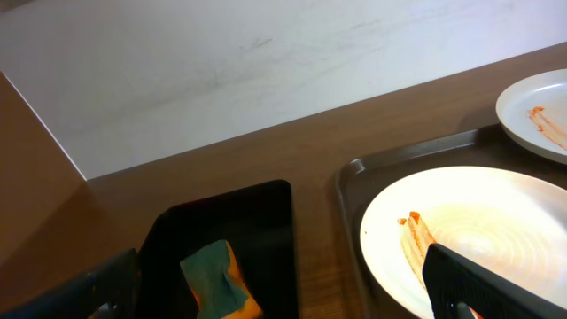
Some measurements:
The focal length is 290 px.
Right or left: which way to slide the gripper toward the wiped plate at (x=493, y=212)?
right
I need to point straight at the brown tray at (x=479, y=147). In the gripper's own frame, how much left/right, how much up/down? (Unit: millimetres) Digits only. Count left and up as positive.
(-251, -75)
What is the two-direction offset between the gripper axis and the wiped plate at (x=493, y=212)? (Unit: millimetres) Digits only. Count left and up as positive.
(-206, -97)
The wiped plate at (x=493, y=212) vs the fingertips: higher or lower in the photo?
higher
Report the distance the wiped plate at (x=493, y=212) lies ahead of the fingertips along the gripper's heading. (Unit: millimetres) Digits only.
159
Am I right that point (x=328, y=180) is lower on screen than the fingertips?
no
